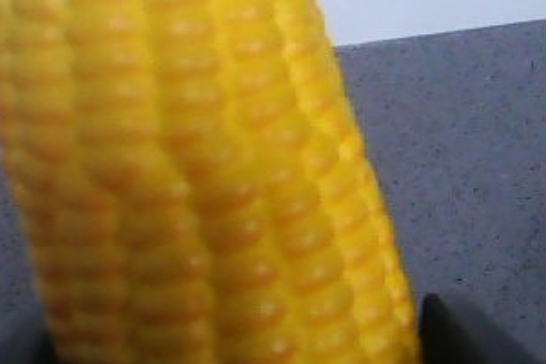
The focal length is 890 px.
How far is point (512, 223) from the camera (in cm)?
55.4
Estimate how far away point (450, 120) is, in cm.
60.6
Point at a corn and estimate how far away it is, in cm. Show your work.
Pixel: (224, 290)
Edge pixels: (23, 220), (359, 138)
Size in the image = √((359 − 23)² + (220 − 138)²) = 346 px
Physical size ≈ 3.9 cm
Depth = focal length × physical size / size in the image = 890 × 3.9 / 346 = 10.0 cm
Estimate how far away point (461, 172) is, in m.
0.58
